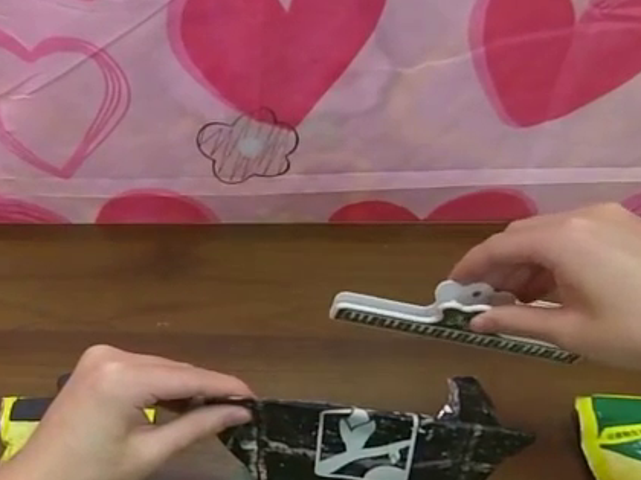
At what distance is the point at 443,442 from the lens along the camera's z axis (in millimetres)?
389

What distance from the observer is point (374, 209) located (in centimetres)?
71.7

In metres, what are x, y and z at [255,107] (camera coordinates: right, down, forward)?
(-0.054, -0.118, 0.589)

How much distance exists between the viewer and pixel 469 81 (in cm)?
60.4

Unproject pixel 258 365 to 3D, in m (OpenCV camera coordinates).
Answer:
(-0.049, 0.109, 0.554)

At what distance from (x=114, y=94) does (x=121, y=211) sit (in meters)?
0.15

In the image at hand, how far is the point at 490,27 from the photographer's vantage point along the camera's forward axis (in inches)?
22.54

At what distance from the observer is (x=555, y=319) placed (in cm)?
36.9

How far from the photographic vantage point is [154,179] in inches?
25.25

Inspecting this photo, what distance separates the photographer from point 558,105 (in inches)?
24.79

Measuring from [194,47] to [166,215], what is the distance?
20.2cm

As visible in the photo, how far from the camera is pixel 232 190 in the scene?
0.66 m

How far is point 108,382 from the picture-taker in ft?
1.08

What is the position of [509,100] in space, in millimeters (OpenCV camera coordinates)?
(145, -121, 620)
